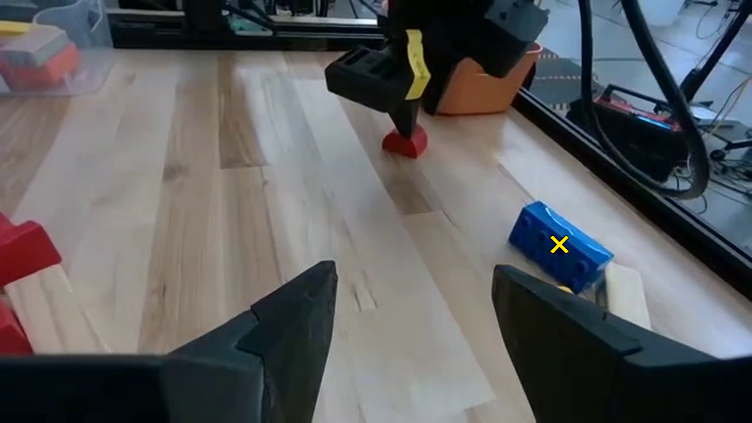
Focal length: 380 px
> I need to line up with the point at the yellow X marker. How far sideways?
Right: 11.0 cm
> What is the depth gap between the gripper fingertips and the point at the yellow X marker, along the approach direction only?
Around 14.0 cm
